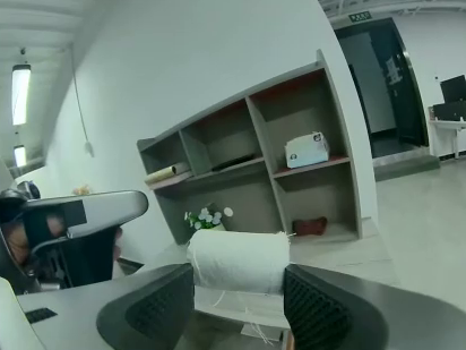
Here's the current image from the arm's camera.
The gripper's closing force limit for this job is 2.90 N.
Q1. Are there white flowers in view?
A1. Yes, there are white flowers in view.

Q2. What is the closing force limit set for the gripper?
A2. The closing force limit is 2.90 N.

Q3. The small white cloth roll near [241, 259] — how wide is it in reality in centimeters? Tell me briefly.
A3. Best guess: 2.9 centimetres.

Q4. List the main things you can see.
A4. Gripper fingers, white roll, shelf unit, flowers, tissue-like box, robot arm, doorway, ceiling lights

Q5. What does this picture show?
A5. A gripper holds a white, frayed, roll-like item in a white-walled room with a shelf unit, a robot arm and a dark doorway in the background.

